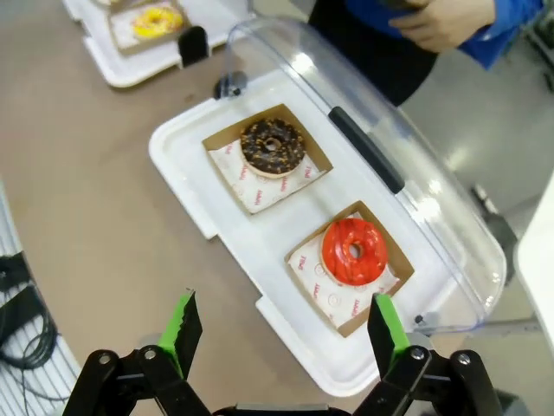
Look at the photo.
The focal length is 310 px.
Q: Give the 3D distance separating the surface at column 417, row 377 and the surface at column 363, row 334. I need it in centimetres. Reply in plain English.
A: Going straight from the surface at column 417, row 377 to the surface at column 363, row 334 covers 34.5 cm.
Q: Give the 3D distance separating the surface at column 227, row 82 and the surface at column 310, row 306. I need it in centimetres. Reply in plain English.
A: Going straight from the surface at column 227, row 82 to the surface at column 310, row 306 covers 32.8 cm.
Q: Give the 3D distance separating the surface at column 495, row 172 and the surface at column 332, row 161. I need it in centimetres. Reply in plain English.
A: Going straight from the surface at column 495, row 172 to the surface at column 332, row 161 covers 190.4 cm.
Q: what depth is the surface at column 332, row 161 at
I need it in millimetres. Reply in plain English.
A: The z-distance from the camera to the surface at column 332, row 161 is 472 mm.
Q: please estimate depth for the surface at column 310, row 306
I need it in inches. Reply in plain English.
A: The distance between the lens and the surface at column 310, row 306 is 15.7 in.
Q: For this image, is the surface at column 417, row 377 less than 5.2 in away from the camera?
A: yes
